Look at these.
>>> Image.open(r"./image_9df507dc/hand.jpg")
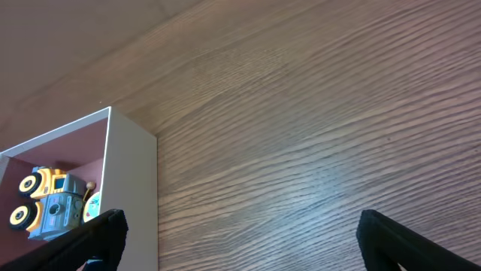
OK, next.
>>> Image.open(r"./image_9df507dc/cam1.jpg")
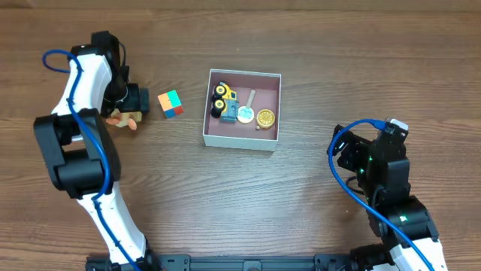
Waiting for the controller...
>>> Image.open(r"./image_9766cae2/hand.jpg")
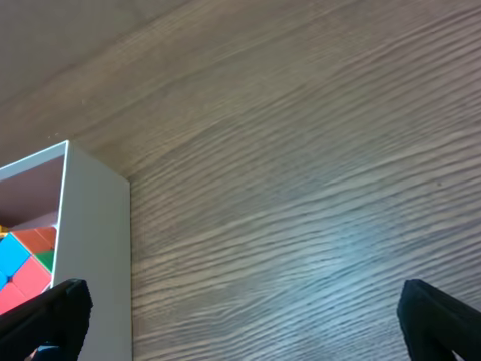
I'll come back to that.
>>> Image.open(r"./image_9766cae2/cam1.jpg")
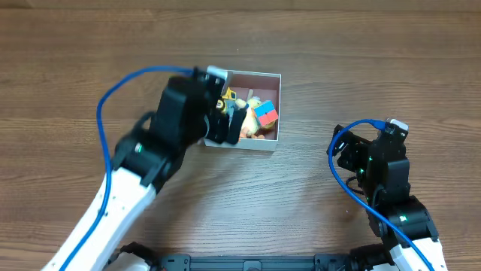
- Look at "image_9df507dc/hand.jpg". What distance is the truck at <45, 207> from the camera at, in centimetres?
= 31.2
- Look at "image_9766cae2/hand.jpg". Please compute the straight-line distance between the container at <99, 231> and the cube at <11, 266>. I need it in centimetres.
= 7.1
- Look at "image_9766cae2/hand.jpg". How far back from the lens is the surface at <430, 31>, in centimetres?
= 32.3
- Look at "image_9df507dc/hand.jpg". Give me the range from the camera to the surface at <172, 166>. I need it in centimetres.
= 33.8
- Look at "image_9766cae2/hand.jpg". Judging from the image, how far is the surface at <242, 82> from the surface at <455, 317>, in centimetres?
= 34.5
